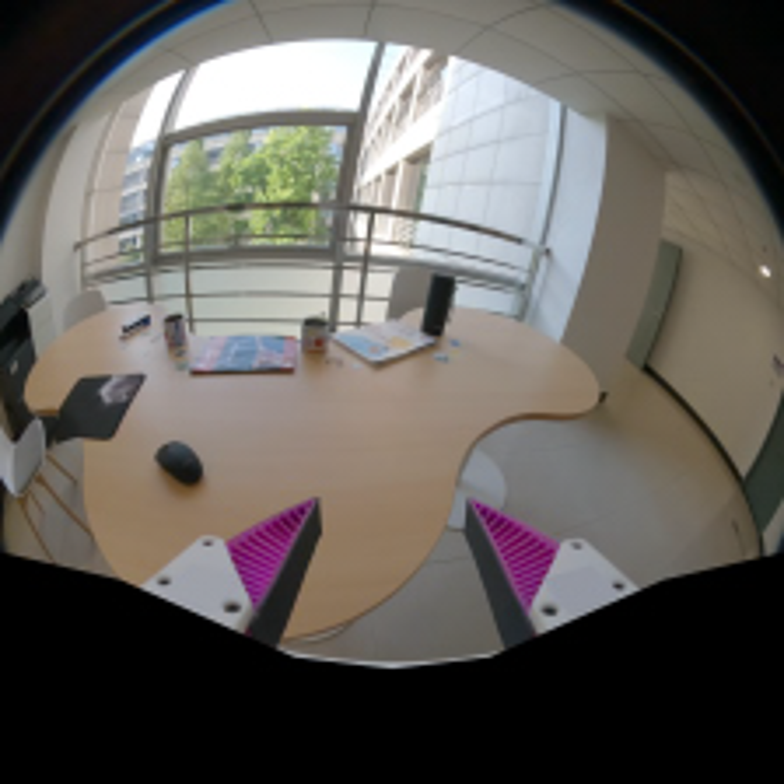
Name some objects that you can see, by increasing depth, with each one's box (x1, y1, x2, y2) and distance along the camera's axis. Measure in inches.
1. black computer mouse: [154, 441, 203, 483], 15.3 in
2. colorful magazine: [189, 336, 298, 374], 27.9 in
3. white mug: [301, 318, 329, 354], 30.1 in
4. colorful magazine: [332, 322, 434, 364], 35.3 in
5. dark cup: [420, 273, 455, 336], 37.1 in
6. white chair: [448, 448, 508, 532], 56.2 in
7. white chair: [385, 266, 430, 318], 66.2 in

